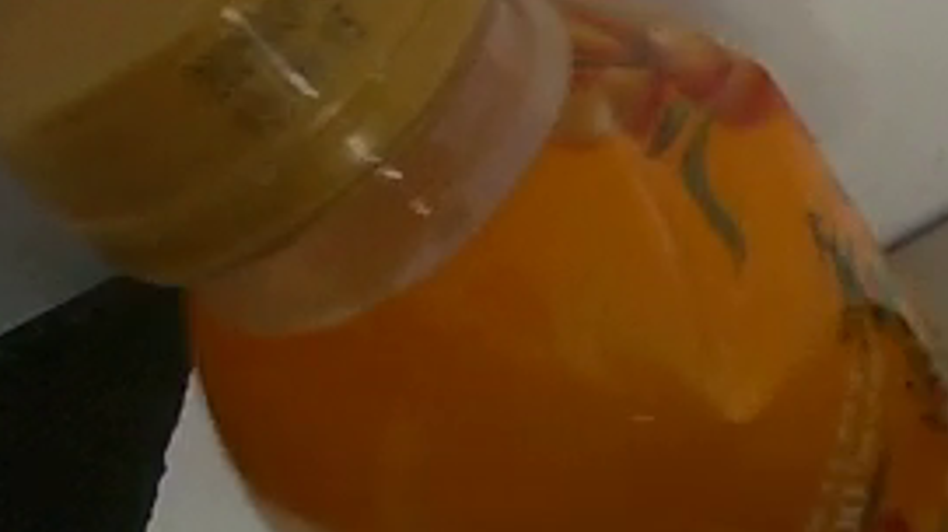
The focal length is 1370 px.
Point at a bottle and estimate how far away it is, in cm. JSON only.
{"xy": [575, 379], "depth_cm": 10.5}
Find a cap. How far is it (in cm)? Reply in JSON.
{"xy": [225, 26], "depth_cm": 9.0}
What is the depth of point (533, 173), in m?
0.104
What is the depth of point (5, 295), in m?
0.137
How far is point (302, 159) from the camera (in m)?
0.096
